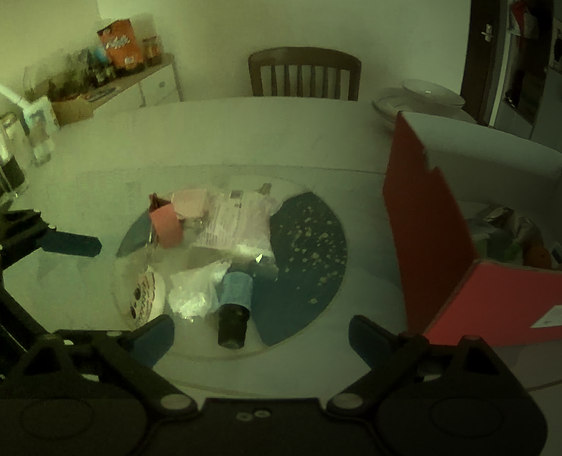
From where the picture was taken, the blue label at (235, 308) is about 21.4 cm away.
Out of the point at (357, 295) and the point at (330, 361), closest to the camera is the point at (330, 361).
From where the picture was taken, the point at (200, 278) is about 22.8 cm away.
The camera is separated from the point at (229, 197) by 27.6 cm.
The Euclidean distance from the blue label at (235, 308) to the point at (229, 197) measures 11.1 cm.
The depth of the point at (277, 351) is 20.9 cm.
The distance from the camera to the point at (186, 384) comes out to 18.8 cm.
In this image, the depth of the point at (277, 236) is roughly 30.1 cm.
